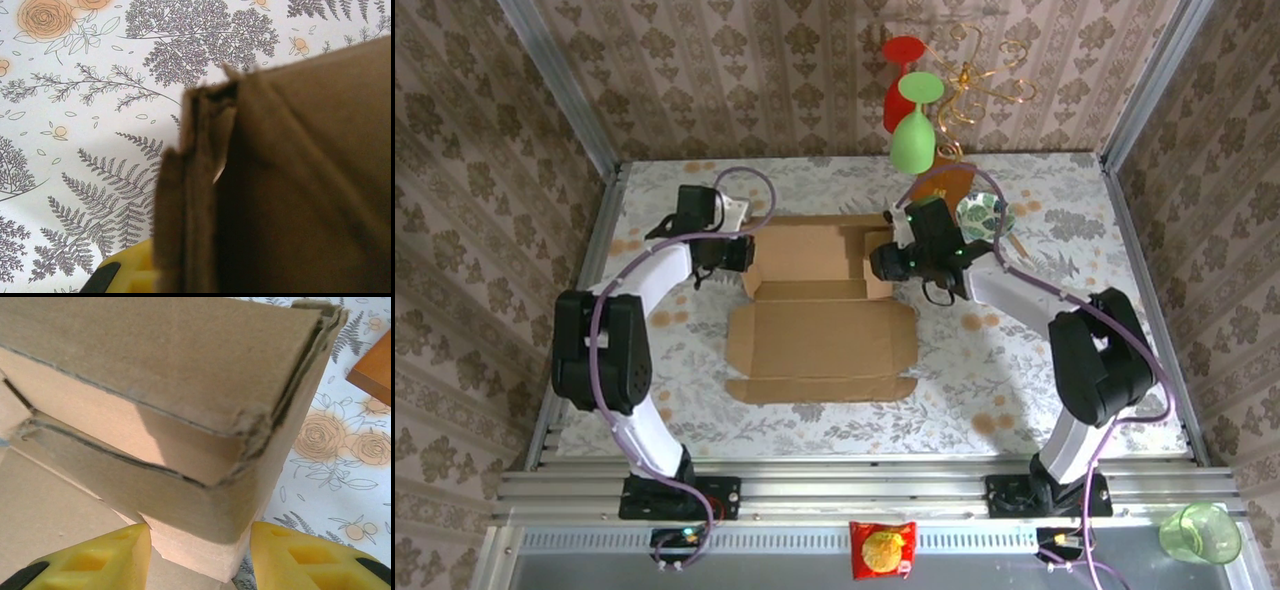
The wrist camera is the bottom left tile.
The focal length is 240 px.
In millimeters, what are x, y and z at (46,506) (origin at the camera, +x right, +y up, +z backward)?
(-153, -63, -239)

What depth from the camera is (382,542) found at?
16.9cm

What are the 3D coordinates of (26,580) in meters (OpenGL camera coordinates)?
(-0.042, -0.033, -0.058)

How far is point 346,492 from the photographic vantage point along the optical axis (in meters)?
0.183

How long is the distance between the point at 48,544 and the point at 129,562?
0.210 m

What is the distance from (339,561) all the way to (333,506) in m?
0.139

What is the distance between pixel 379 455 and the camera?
7.29 inches

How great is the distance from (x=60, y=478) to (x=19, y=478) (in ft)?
0.168

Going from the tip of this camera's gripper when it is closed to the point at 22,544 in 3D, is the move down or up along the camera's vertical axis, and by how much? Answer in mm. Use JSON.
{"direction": "down", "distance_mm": 63}

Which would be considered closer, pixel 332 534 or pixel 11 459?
pixel 332 534

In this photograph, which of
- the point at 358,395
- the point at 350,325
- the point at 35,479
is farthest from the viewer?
the point at 35,479

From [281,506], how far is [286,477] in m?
0.024

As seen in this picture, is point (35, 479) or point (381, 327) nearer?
point (381, 327)

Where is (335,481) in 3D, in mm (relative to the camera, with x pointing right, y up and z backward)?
(110, -30, -187)

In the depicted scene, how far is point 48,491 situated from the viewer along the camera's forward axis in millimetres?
243

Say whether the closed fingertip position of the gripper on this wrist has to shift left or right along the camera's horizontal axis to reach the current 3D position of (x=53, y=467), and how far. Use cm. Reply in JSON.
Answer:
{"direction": "left", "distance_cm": 15.3}

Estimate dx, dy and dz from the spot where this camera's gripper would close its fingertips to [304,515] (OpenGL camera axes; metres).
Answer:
(0.083, -0.021, -0.092)

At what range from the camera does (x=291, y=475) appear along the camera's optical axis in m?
0.196

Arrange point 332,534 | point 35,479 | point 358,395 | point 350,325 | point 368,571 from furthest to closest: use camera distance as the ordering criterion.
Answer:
1. point 35,479
2. point 350,325
3. point 358,395
4. point 332,534
5. point 368,571

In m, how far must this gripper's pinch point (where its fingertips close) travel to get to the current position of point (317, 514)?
0.131

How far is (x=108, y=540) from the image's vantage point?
7.6 cm

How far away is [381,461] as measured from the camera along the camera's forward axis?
18.4 centimetres

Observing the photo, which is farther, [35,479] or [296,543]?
[35,479]

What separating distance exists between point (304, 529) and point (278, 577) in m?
0.138

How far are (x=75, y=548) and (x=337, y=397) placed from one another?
0.220 m

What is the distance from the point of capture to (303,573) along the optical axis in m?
0.058

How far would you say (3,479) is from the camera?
10.20 inches
